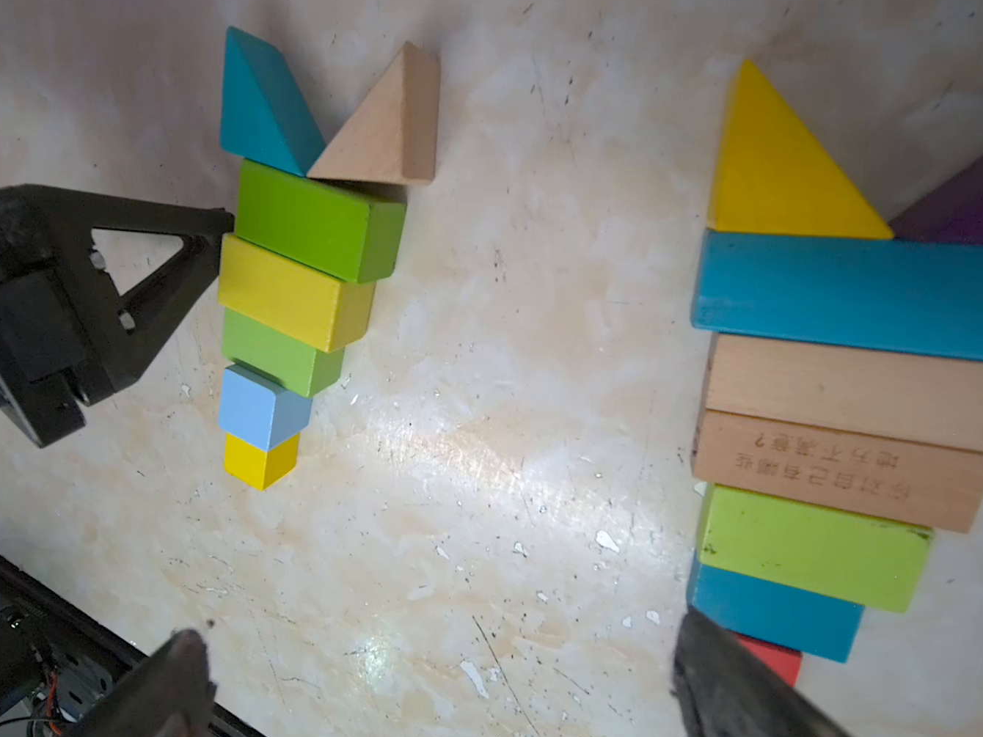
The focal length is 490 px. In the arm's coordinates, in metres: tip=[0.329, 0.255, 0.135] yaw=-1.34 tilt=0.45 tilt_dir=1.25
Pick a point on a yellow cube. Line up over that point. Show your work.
Yellow cube: pixel (276, 291)
Where the gripper would land: (559, 438)
Gap right in the picture ≈ -0.113 m
Gap up in the picture ≈ 0.054 m
Picture right, in the arm's axes = (cos(yaw), sin(yaw)) = (cos(-1.34), sin(-1.34)) = (0.229, -0.973)
Picture up, in the arm's axes = (-sin(yaw), cos(yaw)) = (0.973, 0.229)
Move = gap right × picture right + gap up × picture up = -0.113 × (0.229, -0.973) + 0.054 × (0.973, 0.229) = (0.027, 0.122) m
Target = tip + move = (0.329, 0.255) + (0.027, 0.122) = (0.356, 0.377) m
Distance to move = √(0.027² + 0.122²) = 0.125 m
Lined up to begin with (within 0.02 m)? 0.125 ≥ 0.02, so no
